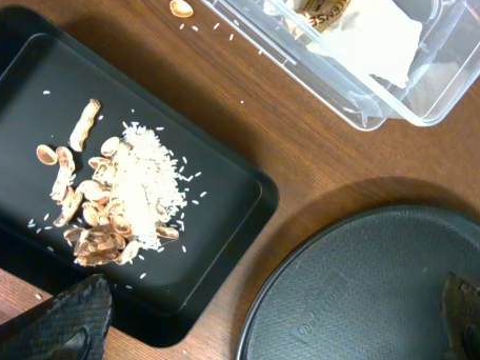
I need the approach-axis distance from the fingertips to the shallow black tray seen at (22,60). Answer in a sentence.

The along-axis distance from the fingertips to the shallow black tray seen at (22,60) works out to 23.5 cm.

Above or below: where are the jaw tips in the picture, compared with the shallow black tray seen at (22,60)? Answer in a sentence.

In the picture, the jaw tips are below the shallow black tray seen at (22,60).

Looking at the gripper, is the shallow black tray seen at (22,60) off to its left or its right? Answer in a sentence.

With the gripper as reference, the shallow black tray seen at (22,60) sits to the left.

